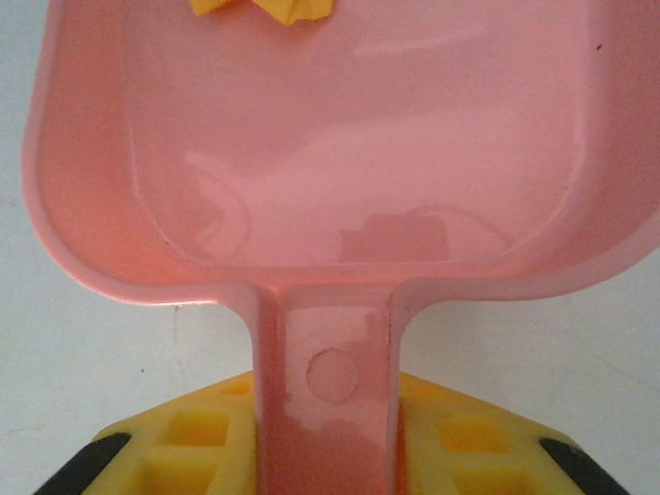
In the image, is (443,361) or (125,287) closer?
(125,287)

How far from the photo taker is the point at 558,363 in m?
0.133

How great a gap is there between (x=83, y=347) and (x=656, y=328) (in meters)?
0.220

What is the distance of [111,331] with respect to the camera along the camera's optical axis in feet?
0.577

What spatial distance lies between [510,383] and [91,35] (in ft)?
0.530

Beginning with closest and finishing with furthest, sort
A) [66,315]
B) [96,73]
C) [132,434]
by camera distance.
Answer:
[132,434] < [96,73] < [66,315]

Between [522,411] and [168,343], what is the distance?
0.448 feet

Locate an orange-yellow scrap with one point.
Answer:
[270,8]

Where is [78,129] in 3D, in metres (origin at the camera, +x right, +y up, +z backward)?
(-0.062, 0.029, -0.099)

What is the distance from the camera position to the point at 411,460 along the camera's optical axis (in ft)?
0.214

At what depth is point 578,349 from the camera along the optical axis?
13.2cm

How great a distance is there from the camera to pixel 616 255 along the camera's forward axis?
6.8 centimetres

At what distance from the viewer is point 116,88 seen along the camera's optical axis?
11.1 cm

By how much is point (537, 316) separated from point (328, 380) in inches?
3.72

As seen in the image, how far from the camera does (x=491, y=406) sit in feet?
0.253

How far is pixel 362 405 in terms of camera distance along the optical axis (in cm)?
7.2

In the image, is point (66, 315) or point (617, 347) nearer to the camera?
point (617, 347)

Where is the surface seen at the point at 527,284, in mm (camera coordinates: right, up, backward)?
(33, -6, -67)
